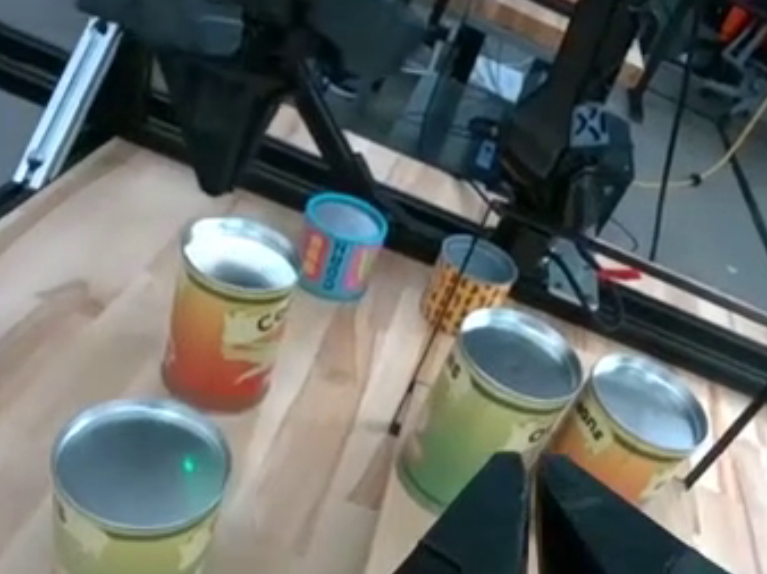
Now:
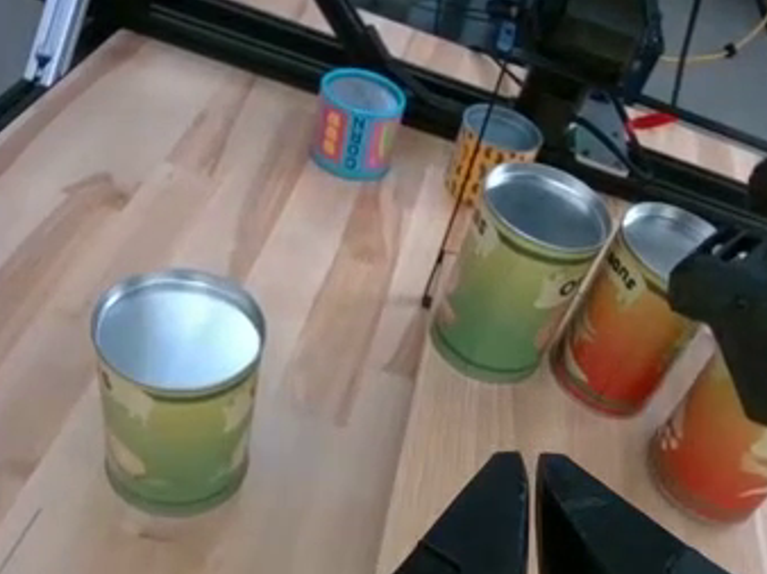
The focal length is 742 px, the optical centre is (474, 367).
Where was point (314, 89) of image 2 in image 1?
[298, 209]
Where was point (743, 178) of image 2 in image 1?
[708, 317]
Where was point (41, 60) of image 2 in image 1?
[33, 163]
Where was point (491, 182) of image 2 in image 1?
[467, 324]
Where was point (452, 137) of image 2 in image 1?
[430, 262]
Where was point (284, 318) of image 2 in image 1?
[250, 441]
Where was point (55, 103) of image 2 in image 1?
[40, 207]
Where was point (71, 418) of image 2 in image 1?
[17, 538]
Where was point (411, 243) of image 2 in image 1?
[383, 366]
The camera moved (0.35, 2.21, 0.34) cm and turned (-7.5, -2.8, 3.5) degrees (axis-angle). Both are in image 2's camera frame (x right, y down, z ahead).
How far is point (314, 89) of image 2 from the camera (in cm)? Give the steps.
Same point in image 1: (298, 209)
Lens distortion: small
Without the rotation = (298, 209) rotated by (7.5, 2.8, -3.5) degrees = (318, 117)
Shift in y = 117 − 89 = 28 px
Pixels from centre = 117 − 367 = -250 px
Depth = (focal length × move down − pixels from centre × move ahead) ÷ shift = (742 × 2.21 − (-250) × 0.34) ÷ 28 = (1639.82 − (-85)) ÷ 28 = 1724.82 ÷ 28 = 61.6 cm
